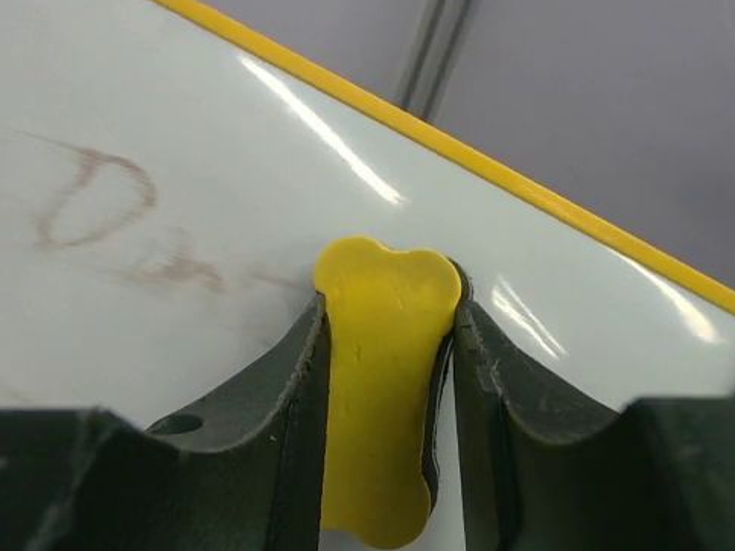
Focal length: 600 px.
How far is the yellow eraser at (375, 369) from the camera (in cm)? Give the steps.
Physical size ≈ 6.5 cm
Edges: (354, 533), (391, 252)
Size in pixels = √((391 − 354)² + (533 − 252)²) = 283 px
Distance = focal length × physical size / size in pixels = 600 × 6.5 / 283 = 13.8 cm
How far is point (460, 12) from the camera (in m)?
0.493
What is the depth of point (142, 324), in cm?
15.8
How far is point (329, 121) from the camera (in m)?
0.157
